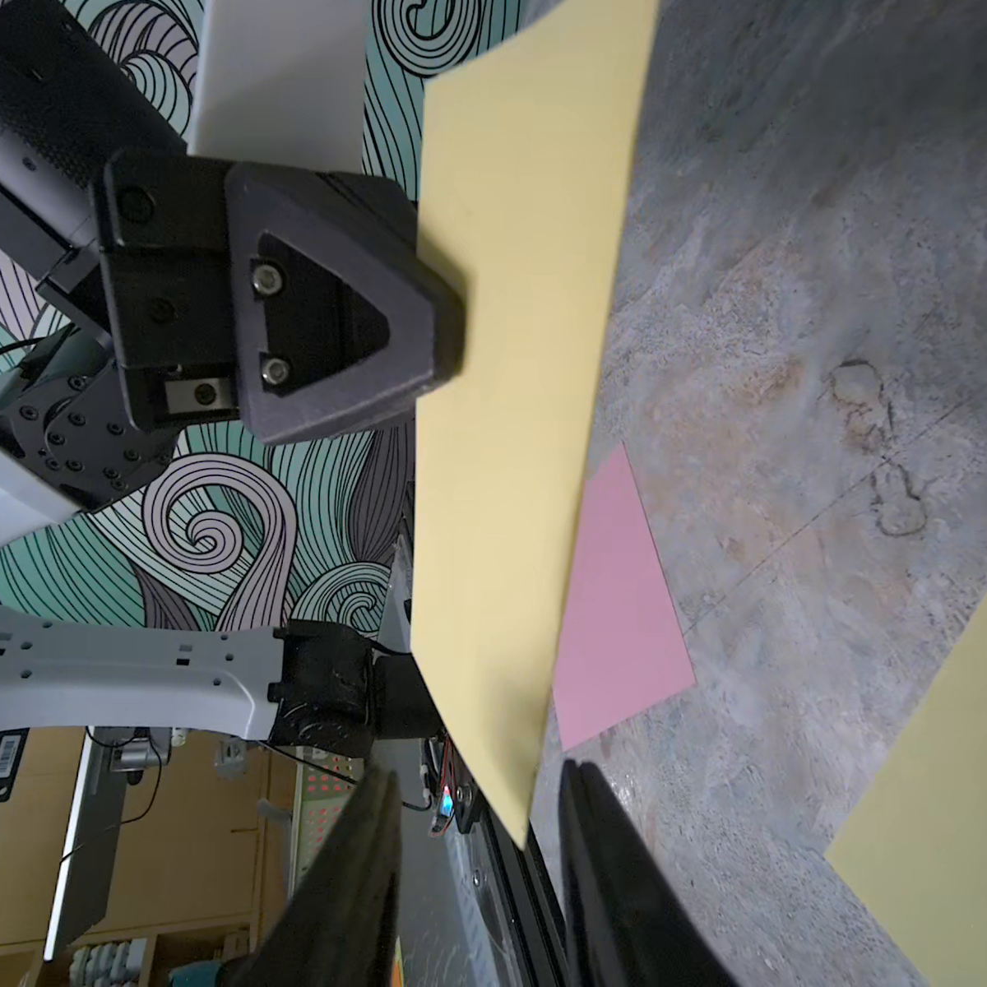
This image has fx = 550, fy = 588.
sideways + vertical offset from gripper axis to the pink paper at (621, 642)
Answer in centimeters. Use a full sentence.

To center the pink paper at (621, 642) on the tool axis, the gripper moves 7.1cm to the right and 9.2cm down.

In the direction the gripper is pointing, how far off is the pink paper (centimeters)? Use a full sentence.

The remaining forward travel before the fingers are even with the pink paper is 14.4cm.

